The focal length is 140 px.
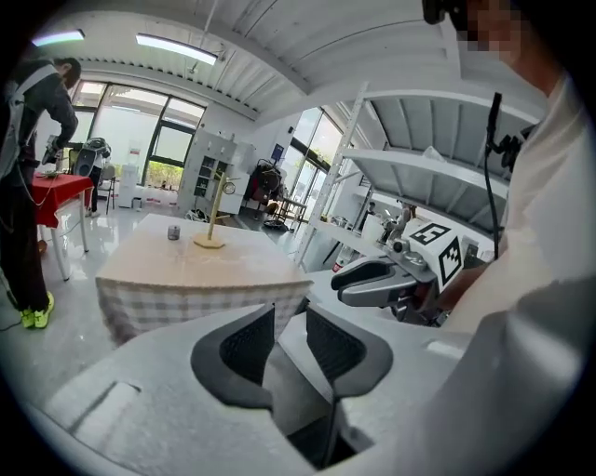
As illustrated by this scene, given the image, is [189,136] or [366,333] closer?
[366,333]

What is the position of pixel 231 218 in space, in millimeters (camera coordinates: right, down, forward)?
(-1493, -406, 3084)

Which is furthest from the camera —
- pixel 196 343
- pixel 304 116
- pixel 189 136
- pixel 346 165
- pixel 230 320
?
pixel 346 165

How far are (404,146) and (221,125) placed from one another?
353.5 cm

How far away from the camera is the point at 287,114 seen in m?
2.299

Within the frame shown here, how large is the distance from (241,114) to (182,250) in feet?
12.548

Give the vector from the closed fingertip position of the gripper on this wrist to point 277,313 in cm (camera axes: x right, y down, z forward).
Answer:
(-9.4, 32.3, 51.7)

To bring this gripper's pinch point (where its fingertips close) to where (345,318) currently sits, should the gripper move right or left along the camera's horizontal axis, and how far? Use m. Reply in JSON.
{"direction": "right", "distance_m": 0.023}

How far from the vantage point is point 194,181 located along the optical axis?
2449mm

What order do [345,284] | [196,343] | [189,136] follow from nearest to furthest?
[196,343] → [345,284] → [189,136]

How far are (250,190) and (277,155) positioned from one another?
4.470ft

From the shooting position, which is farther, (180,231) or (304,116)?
(304,116)

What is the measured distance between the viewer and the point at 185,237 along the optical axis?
0.568 meters

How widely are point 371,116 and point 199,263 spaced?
22.903ft

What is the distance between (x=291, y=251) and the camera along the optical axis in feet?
7.896

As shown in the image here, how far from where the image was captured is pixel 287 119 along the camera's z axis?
3.453m

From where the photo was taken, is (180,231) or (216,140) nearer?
(180,231)

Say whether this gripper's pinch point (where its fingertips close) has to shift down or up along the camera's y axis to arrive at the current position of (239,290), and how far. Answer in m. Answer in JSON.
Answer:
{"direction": "down", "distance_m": 0.136}

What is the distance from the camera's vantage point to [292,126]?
12.075 feet

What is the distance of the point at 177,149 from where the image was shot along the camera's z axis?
7.702 feet

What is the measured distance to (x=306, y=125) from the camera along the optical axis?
4.130m

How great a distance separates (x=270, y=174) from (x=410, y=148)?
3.038 meters

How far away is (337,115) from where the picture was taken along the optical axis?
417.3 cm

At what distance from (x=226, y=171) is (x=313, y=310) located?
3452mm

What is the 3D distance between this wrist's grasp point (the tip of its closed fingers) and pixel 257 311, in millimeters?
41

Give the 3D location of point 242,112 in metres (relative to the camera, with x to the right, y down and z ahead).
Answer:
(-1.285, -3.018, 2.617)

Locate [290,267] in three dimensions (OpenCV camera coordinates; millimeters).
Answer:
(-30, 161, 718)
